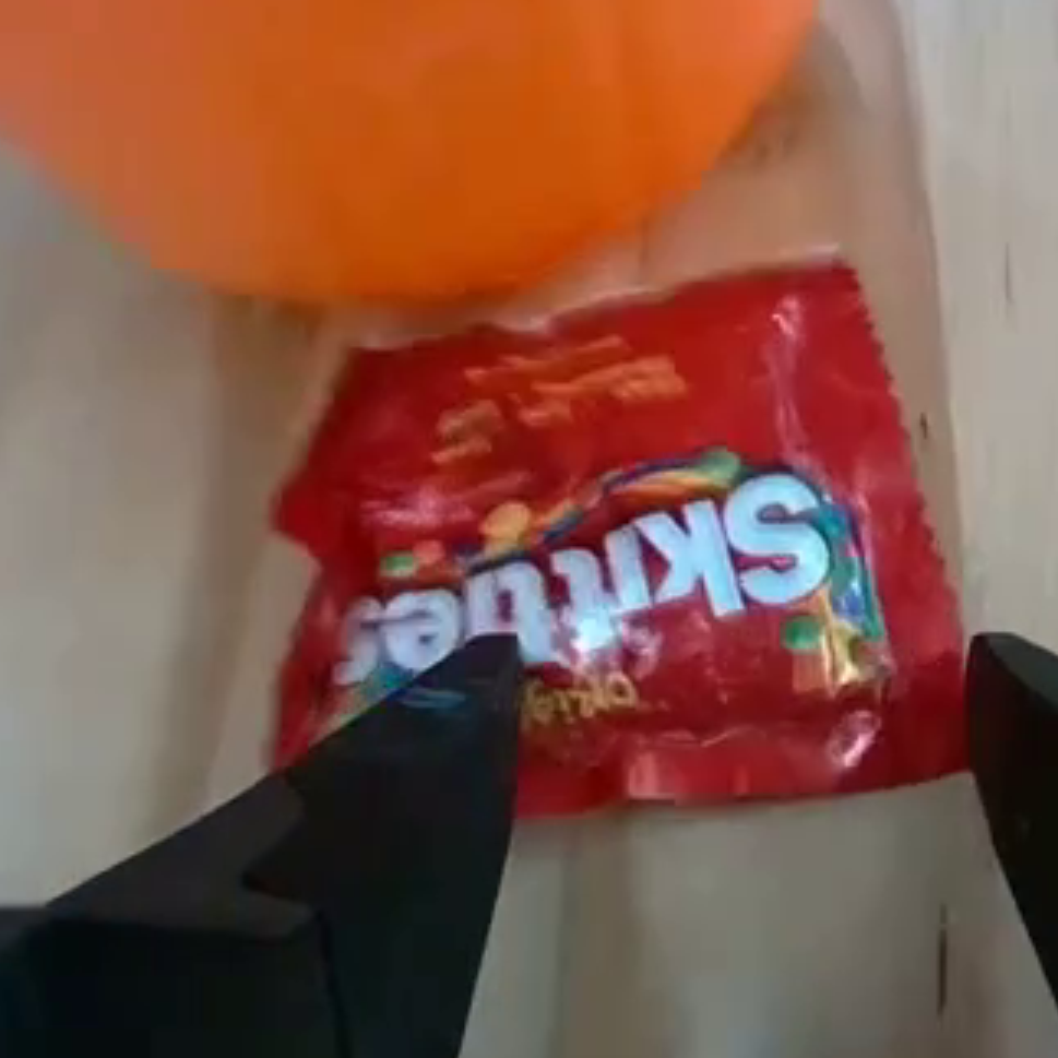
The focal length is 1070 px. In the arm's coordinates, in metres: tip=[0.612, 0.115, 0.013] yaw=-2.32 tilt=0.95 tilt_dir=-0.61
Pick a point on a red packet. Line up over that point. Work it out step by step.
Red packet: pixel (610, 601)
Going straight down, the gripper lands at: (771, 694)
Error right in the image ≈ -0.017 m
Error up in the image ≈ 0.011 m
Image right, in the arm's axes = (cos(yaw), sin(yaw)) = (cos(-2.32), sin(-2.32)) = (-0.681, -0.732)
Image up, in the arm's axes = (-sin(yaw), cos(yaw)) = (0.732, -0.681)
Move = error right × image right + error up × image up = -0.017 × (-0.681, -0.732) + 0.011 × (0.732, -0.681) = (0.020, 0.005) m
Target = tip + move = (0.612, 0.115) + (0.020, 0.005) = (0.632, 0.120) m
Length of the move = √(0.020² + 0.005²) = 0.021 m
Already lined up (within 0.02 m)? 0.021 ≥ 0.02, so no
